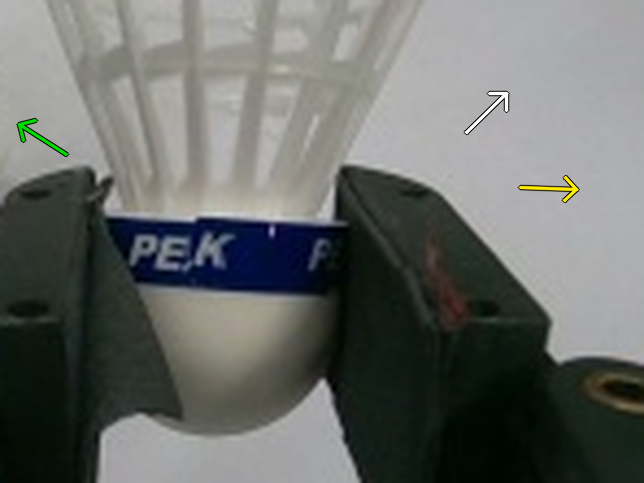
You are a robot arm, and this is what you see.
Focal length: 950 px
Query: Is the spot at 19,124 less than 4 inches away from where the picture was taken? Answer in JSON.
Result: {"value": false}
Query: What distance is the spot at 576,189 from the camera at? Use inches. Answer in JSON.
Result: {"value_in": 10.4}
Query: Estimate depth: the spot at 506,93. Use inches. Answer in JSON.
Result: {"value_in": 10.9}
